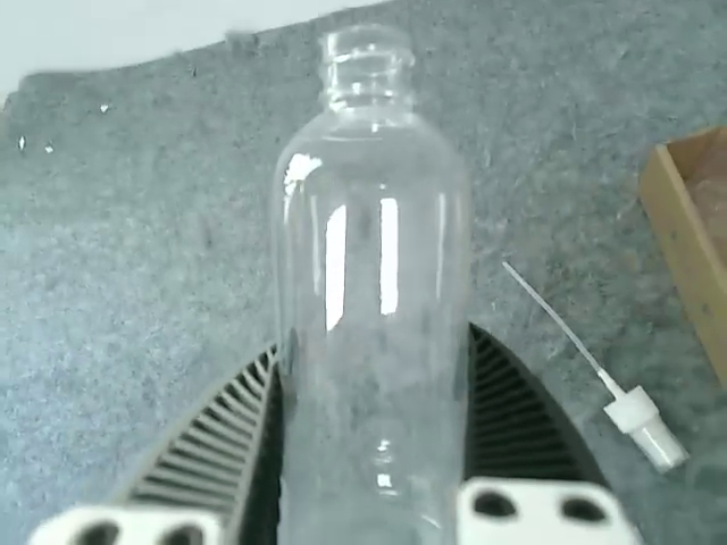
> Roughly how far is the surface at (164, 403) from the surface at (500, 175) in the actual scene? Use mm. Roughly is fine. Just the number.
279
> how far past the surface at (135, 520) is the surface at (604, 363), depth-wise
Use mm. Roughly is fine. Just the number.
216
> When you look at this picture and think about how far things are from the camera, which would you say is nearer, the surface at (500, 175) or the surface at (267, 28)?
surface at (500, 175)
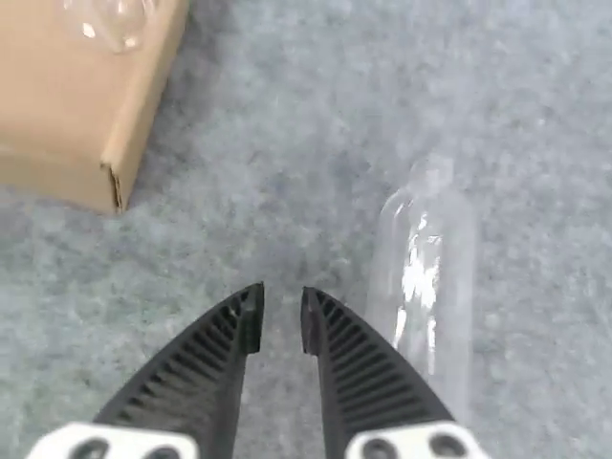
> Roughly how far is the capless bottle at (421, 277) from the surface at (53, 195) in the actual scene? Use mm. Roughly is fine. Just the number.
157
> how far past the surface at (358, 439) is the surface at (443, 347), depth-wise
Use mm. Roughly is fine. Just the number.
125
